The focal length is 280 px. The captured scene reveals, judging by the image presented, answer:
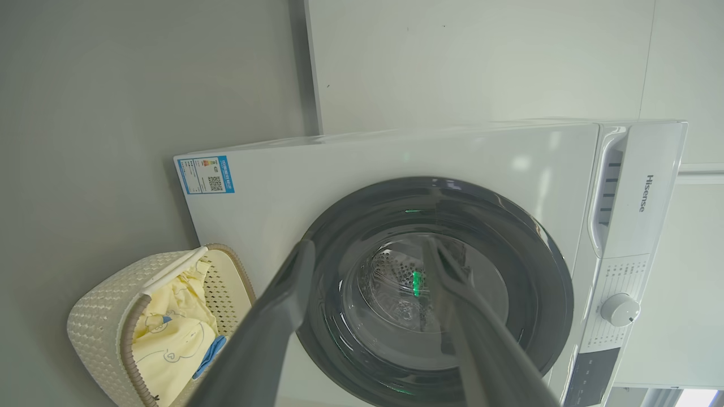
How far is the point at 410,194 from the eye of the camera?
349mm

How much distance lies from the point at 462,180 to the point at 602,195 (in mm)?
173

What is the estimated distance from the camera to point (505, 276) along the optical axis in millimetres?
369

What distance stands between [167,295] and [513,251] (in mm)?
445

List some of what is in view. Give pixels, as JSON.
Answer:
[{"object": "cream basket", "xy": [96, 316]}, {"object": "white washing machine", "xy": [396, 157]}]

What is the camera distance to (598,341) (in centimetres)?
37.8

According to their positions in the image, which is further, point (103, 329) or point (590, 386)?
point (590, 386)

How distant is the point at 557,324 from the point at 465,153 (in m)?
0.251

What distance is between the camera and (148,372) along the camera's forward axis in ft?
1.038

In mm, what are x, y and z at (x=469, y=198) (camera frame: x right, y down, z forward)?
(131, 4, 342)

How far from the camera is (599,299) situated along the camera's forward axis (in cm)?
36.5

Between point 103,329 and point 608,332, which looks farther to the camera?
point 608,332

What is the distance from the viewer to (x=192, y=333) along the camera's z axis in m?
0.358

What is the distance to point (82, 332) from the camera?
283 mm

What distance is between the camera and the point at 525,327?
37.0 cm

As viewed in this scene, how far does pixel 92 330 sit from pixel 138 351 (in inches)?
2.27

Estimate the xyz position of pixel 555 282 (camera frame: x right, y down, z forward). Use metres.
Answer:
(0.242, 0.110, 0.344)
